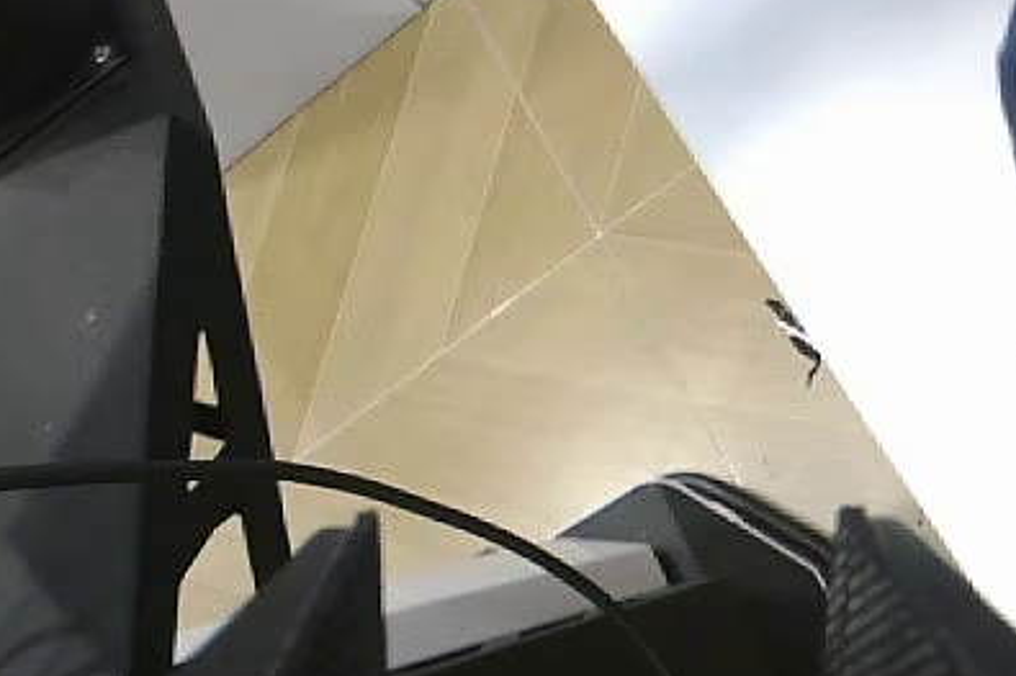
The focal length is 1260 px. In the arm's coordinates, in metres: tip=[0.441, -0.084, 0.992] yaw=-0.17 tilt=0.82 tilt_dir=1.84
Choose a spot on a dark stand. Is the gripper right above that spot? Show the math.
Dark stand: at (39, 278)
Going straight down, the gripper lands at: (933, 662)
Gap right in the picture ≈ -0.324 m
Gap up in the picture ≈ 0.150 m
Picture right, in the arm's axes = (cos(yaw), sin(yaw)) = (cos(-0.17), sin(-0.17)) = (0.986, -0.169)
Picture up, in the arm's axes = (-sin(yaw), cos(yaw)) = (0.169, 0.986)
Move = gap right · picture right + gap up · picture up = -0.324 · (0.986, -0.169) + 0.150 · (0.169, 0.986) = (-0.294, 0.203) m
Target = tip + move = (0.441, -0.084) + (-0.294, 0.203) = (0.147, 0.119) m
Length of the move = √((-0.294)² + 0.203²) = 0.357 m
Lined up (within 0.02 m)? 0.357 ≥ 0.02, so no
